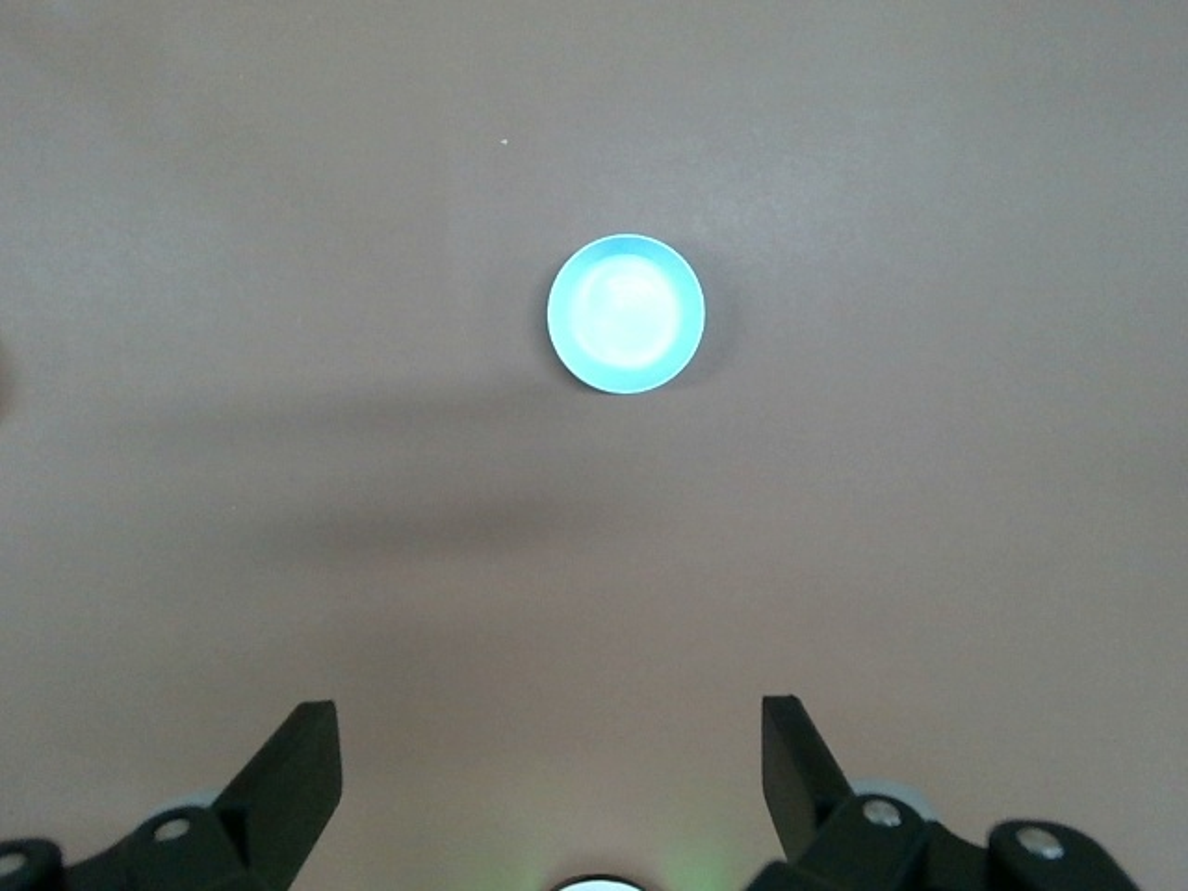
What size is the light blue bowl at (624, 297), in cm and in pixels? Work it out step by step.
Real size: about 12.2 cm
Edge pixels: (626, 234), (626, 392)
Size in the image = 392 - 234 = 158 px
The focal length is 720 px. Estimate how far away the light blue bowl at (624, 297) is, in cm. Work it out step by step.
Depth = focal length * real size / size in the image = 720 * 12.2 / 158 = 55.6 cm
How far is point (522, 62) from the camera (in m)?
0.55
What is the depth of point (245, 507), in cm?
63.5
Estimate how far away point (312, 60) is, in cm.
55.2
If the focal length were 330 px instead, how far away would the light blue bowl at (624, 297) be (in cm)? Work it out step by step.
Depth = focal length * real size / size in the image = 330 * 12.2 / 158 = 25.5 cm
